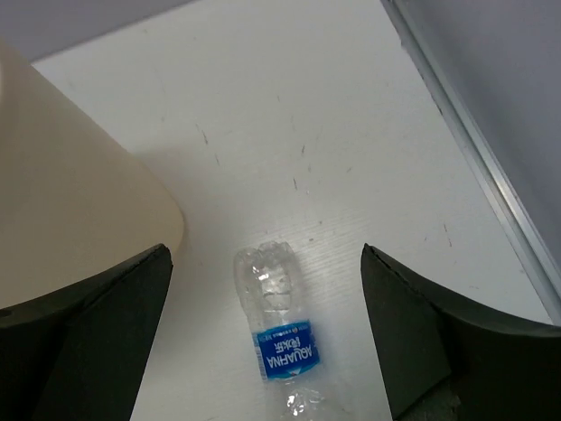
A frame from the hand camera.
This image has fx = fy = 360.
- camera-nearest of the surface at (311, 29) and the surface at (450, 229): the surface at (450, 229)
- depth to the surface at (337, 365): 13.7 inches
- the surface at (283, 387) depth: 13.8 inches
